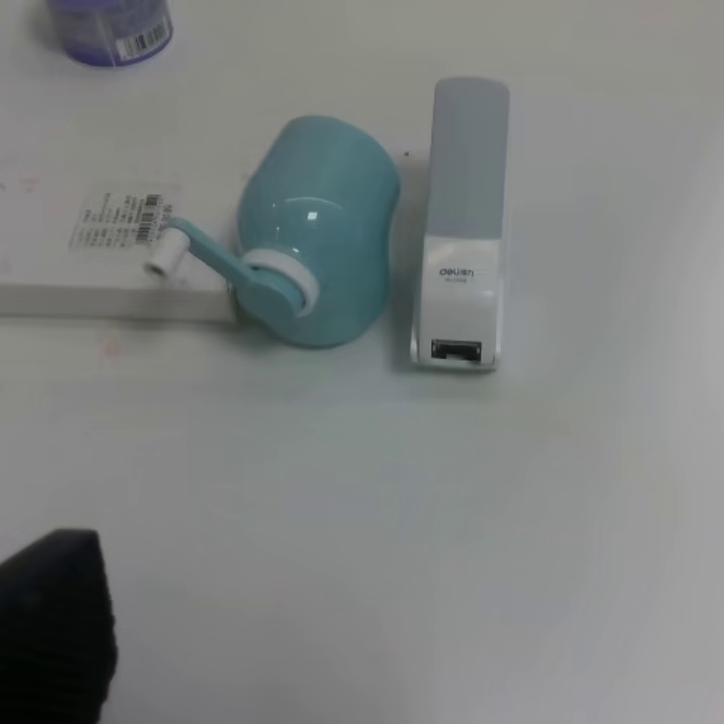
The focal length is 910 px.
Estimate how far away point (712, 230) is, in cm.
50.1
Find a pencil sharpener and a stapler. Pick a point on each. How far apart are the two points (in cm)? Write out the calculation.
Pencil sharpener: at (319, 230), depth ≈ 38.7 cm
Stapler: at (463, 222), depth ≈ 40.8 cm
Difference in the image plane ≈ 6.2 cm
Depth difference = 40.8 − 38.7 = 2.1 cm
Total distance = √(difference in the image plane² + depth difference²) = √(6.2² + 2.1²) = 6.5 cm
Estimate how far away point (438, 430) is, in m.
0.422
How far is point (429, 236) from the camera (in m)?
0.406
